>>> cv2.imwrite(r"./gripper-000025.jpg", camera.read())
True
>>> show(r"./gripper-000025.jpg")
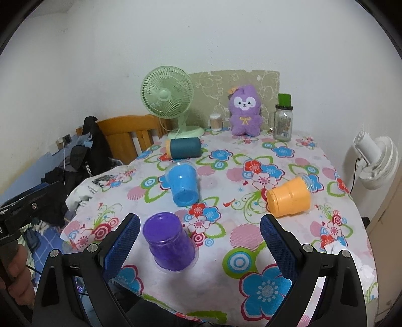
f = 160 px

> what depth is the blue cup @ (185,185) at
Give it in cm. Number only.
30.0
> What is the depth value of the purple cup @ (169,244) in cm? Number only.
17.0
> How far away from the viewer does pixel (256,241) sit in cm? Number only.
22.9
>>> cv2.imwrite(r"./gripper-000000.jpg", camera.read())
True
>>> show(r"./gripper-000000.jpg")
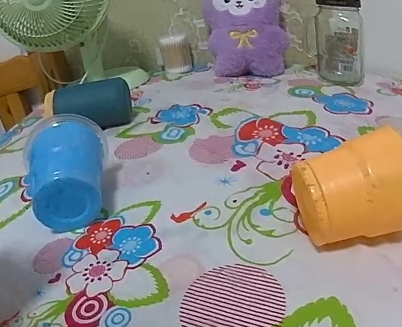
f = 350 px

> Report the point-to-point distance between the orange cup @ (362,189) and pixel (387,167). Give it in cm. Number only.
2.1
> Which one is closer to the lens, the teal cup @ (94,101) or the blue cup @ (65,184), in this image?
blue cup
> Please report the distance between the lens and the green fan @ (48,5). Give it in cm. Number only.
47.6
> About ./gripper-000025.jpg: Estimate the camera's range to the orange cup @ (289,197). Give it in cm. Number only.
23.2
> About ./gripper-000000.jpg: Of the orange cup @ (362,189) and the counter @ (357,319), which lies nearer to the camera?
counter
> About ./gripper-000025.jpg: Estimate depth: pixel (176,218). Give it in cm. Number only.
19.4
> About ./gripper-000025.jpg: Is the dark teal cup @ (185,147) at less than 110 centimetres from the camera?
Yes
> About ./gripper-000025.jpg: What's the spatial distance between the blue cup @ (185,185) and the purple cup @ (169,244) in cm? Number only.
14.4
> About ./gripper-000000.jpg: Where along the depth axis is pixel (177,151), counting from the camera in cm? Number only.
35.3
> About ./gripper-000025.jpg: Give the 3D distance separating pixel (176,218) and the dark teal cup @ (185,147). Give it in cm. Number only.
32.0
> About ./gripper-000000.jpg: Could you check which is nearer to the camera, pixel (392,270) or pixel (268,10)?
pixel (392,270)
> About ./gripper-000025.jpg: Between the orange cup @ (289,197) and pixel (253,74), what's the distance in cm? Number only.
57.7
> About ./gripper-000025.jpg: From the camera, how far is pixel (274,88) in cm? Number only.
55.5
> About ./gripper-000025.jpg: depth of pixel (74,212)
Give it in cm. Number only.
56.9
